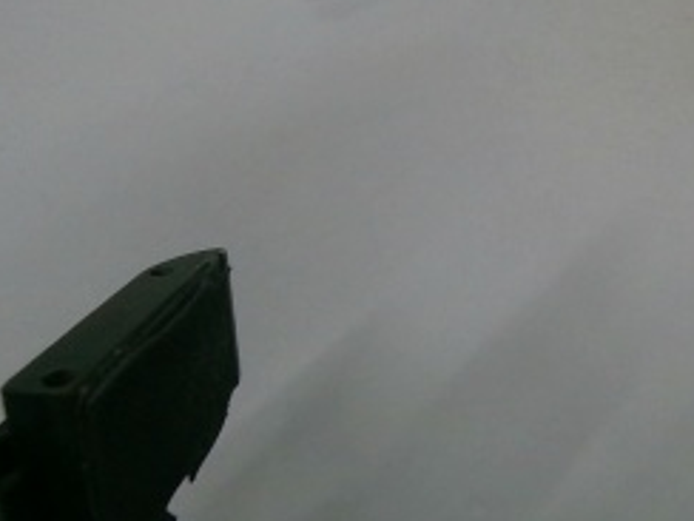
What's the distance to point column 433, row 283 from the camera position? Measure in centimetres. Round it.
approx. 14 centimetres

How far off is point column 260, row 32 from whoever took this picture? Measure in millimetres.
approx. 179 millimetres

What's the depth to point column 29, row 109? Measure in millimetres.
approx. 172 millimetres

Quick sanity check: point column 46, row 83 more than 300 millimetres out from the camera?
nope

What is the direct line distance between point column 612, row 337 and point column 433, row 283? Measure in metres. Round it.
approx. 0.04 metres

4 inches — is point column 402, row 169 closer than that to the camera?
nope

